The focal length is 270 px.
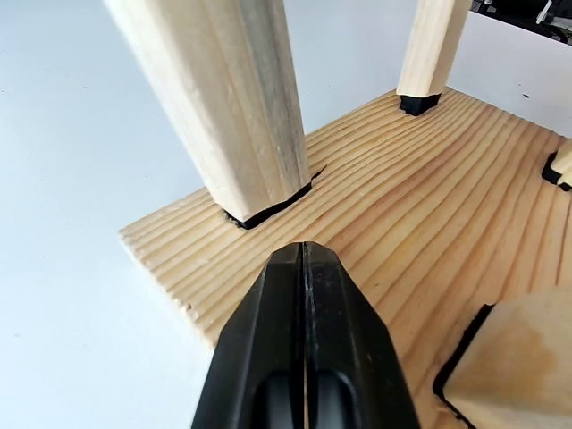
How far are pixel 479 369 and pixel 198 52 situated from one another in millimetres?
129

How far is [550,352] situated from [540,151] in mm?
168

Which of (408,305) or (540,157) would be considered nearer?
(408,305)

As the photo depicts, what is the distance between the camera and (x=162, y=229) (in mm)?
115

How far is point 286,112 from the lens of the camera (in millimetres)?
111

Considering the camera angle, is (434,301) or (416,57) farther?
(416,57)

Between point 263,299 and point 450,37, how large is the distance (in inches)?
7.97

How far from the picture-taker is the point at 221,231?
11.5cm

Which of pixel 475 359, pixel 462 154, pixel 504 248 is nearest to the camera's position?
pixel 475 359

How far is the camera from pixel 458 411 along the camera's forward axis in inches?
3.19

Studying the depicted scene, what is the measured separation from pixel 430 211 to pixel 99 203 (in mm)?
160

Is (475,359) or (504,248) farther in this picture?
(504,248)

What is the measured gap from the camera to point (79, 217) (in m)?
0.123

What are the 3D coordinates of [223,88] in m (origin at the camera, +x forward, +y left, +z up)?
(0.089, 0.024, 0.047)

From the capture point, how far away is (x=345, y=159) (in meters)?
0.153

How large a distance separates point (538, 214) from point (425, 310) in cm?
9.5

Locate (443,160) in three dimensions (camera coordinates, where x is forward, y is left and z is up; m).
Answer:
(0.161, -0.087, 0.043)

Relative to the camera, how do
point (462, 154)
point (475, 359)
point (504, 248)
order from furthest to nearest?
1. point (462, 154)
2. point (504, 248)
3. point (475, 359)

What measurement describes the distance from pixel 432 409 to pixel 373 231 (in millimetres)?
67

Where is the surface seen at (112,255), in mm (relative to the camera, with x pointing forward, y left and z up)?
(114, 77, -9)

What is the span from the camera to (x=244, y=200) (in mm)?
112

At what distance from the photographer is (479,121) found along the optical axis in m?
0.200

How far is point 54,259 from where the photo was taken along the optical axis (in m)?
0.110
